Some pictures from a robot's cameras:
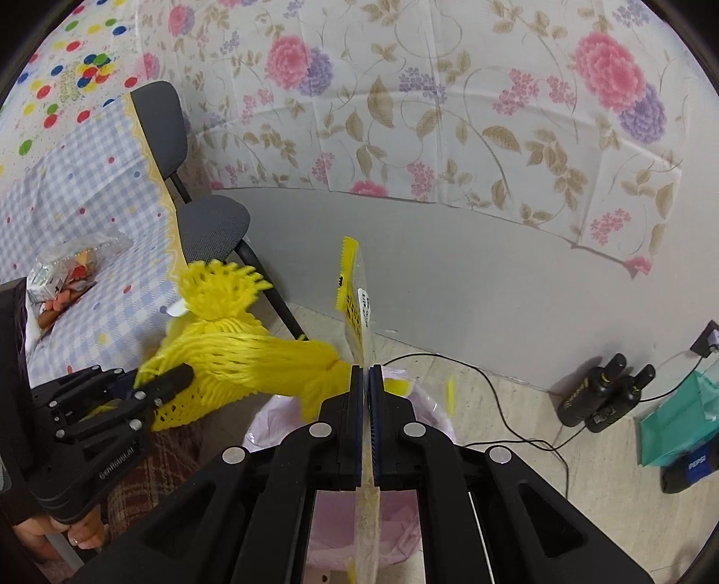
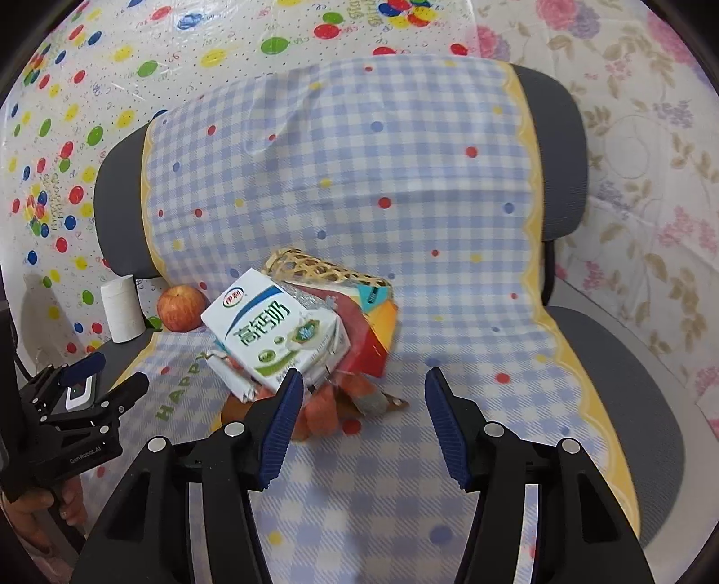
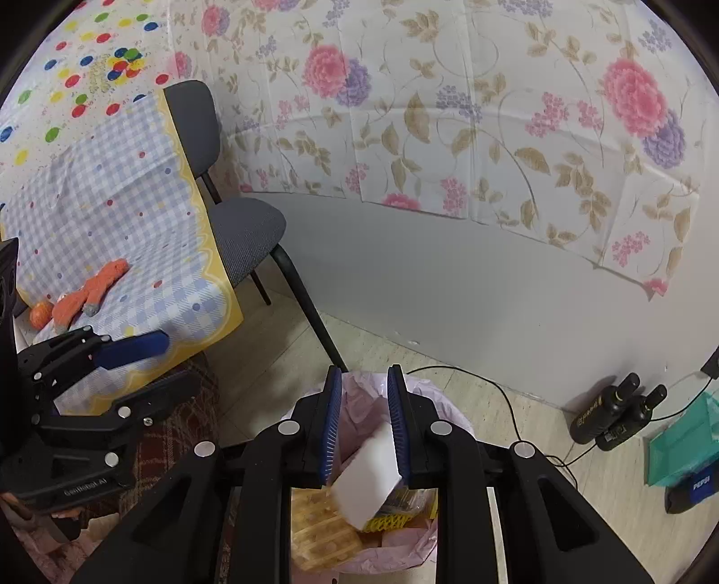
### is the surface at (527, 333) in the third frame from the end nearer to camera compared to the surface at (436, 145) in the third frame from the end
no

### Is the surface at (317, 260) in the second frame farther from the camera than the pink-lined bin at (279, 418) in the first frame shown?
no

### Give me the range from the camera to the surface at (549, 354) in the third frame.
0.477 meters

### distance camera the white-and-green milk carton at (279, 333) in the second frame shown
0.192 meters

